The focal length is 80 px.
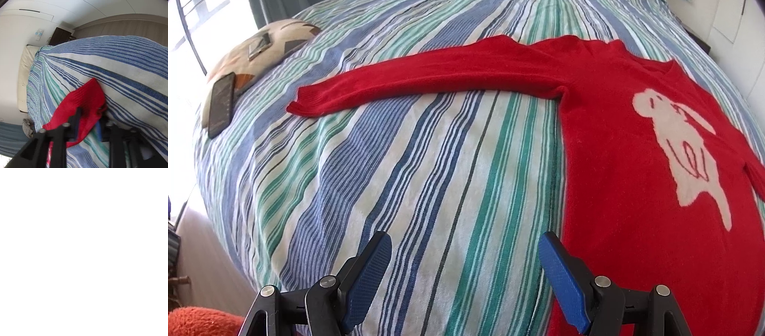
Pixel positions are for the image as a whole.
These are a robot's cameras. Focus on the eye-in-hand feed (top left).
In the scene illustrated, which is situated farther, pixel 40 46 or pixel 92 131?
pixel 40 46

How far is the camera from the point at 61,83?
196 millimetres

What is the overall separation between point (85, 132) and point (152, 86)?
0.325 feet

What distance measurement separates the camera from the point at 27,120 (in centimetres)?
184.5

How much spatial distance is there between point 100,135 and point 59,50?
0.295 metres

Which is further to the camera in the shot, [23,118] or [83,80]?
[23,118]

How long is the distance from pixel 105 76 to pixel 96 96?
0.028m

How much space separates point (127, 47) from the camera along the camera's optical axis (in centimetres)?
7.6

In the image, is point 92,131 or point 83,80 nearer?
point 92,131

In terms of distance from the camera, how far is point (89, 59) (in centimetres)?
12.2

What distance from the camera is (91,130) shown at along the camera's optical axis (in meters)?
0.097

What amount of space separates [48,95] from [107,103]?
0.259 meters

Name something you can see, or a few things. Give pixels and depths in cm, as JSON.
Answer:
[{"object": "dark nightstand", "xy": [60, 36], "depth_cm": 120.1}]

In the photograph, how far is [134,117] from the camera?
59mm

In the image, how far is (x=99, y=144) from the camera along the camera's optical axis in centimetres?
8.2

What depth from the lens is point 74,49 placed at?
0.558ft

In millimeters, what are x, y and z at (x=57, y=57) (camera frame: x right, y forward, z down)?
(-92, 260, -92)

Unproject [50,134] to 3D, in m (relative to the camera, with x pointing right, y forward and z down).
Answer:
(-0.033, 0.060, 0.048)
